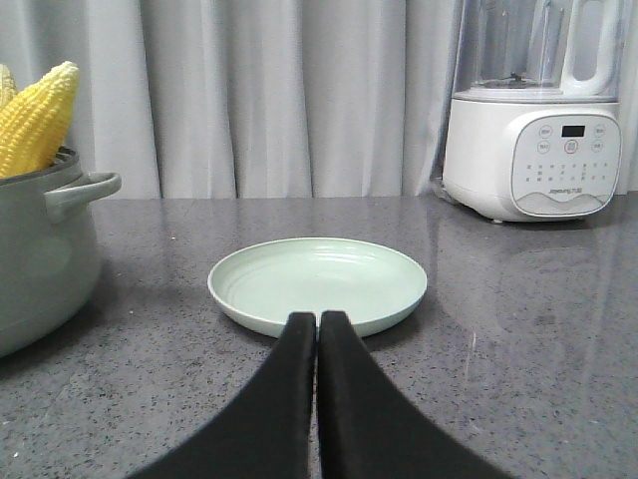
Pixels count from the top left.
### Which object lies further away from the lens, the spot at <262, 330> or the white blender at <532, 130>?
white blender at <532, 130>

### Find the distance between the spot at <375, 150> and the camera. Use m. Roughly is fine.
0.81

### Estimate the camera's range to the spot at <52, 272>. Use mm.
360

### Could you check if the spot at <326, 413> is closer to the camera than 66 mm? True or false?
false

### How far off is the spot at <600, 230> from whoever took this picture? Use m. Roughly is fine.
0.66

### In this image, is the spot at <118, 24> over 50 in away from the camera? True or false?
false

